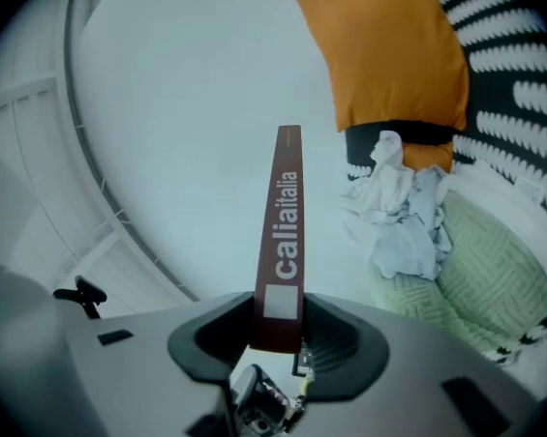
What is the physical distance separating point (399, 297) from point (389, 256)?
101mm

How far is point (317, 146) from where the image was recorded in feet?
1.576

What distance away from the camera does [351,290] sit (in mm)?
910

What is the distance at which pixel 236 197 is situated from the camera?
2.286 feet

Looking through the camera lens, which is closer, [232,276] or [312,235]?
[312,235]

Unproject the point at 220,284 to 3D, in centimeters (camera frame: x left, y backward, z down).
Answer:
(53.5, -134.2, 65.8)

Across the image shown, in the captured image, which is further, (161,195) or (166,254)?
(166,254)

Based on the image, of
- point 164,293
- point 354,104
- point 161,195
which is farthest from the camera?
point 164,293

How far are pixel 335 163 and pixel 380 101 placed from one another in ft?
0.887

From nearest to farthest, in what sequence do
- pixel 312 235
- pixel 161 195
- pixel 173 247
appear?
pixel 312 235
pixel 161 195
pixel 173 247

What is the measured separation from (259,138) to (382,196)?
0.460 metres

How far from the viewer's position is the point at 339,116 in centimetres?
33.0

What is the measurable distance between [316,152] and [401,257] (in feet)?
1.401

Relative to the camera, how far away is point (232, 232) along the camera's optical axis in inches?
33.28

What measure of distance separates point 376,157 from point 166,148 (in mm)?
911

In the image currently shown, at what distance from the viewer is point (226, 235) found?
87.6 cm

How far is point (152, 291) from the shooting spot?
1.401 m

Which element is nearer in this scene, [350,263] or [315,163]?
[315,163]

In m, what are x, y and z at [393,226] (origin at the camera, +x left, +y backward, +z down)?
(-0.295, -0.296, 0.019)

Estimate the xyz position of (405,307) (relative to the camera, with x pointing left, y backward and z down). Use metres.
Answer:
(-0.295, -0.225, 0.202)

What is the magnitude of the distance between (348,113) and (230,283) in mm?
1419

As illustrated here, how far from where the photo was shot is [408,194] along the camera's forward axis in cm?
29.4

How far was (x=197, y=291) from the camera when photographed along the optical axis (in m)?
1.672
